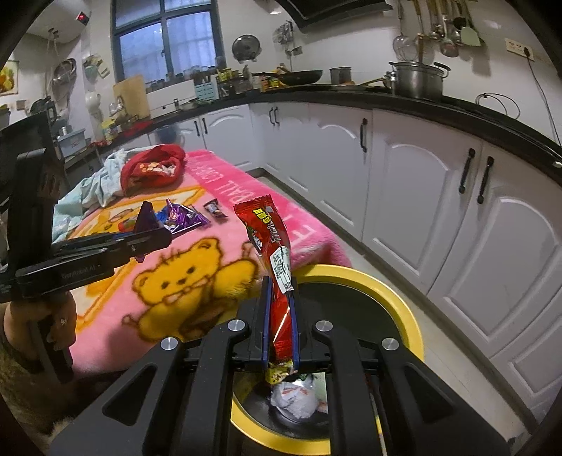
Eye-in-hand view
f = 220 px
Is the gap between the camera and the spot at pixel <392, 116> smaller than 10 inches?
no
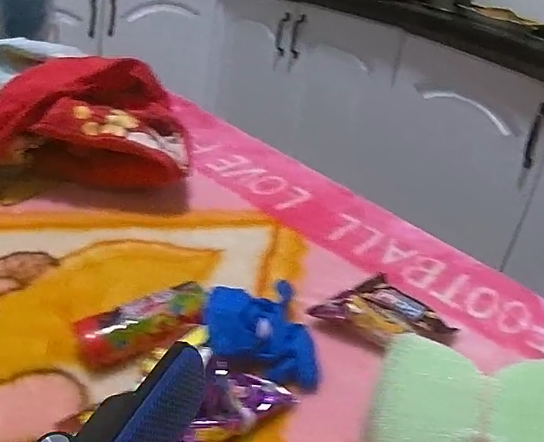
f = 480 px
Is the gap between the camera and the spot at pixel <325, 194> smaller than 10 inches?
no
